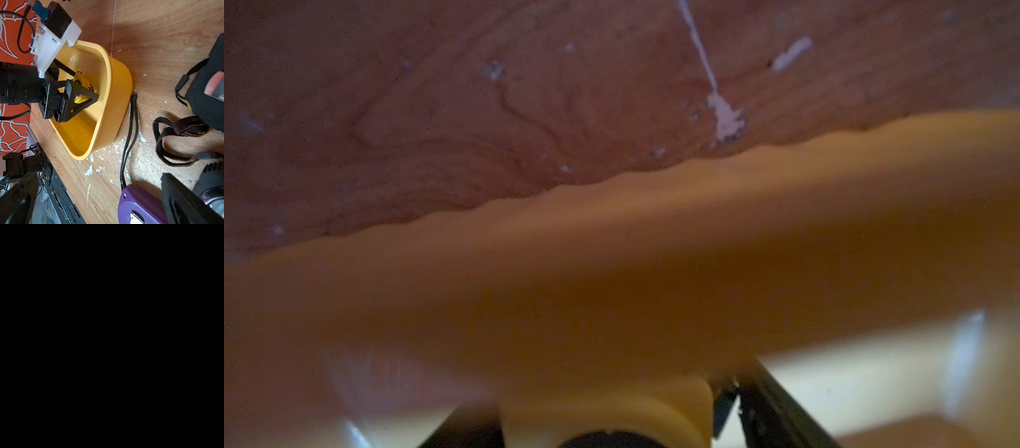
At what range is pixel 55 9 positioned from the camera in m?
0.150

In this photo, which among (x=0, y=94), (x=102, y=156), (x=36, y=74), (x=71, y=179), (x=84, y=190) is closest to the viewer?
(x=0, y=94)

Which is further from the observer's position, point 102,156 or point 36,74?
point 102,156

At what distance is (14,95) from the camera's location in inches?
6.88

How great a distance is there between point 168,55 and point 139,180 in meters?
0.168

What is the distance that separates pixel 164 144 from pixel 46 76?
192 millimetres

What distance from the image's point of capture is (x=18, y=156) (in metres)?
0.416

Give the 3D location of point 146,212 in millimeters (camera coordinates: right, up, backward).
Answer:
(40, -112, -158)

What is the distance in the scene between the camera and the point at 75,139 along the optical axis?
9.22 inches

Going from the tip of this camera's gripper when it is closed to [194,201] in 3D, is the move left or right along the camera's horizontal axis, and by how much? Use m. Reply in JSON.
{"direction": "right", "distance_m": 0.050}

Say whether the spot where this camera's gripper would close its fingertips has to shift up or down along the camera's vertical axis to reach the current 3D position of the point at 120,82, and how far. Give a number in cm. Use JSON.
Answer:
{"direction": "up", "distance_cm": 8.6}

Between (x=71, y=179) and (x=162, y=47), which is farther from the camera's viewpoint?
(x=71, y=179)

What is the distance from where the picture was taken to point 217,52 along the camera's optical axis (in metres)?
0.107

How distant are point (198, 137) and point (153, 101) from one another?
63mm

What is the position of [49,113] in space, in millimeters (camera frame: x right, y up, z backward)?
(-102, -2, -196)

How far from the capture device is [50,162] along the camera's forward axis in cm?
44.1

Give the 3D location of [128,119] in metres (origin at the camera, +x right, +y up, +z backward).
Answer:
(0.026, -0.012, -0.207)

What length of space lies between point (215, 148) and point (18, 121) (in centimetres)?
82.3

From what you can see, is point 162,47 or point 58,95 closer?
point 162,47

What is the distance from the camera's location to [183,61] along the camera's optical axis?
15.3 cm

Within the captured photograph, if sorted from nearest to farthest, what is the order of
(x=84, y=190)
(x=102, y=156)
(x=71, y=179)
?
(x=102, y=156) → (x=84, y=190) → (x=71, y=179)

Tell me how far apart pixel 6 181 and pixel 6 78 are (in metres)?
0.382

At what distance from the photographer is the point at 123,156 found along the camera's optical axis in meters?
0.196

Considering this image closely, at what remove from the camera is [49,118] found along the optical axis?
0.203m

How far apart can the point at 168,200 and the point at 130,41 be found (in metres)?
0.198

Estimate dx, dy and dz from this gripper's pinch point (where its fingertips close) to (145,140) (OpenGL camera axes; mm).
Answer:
(55, 10, -91)

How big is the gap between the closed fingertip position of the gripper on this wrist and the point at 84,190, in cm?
24.1
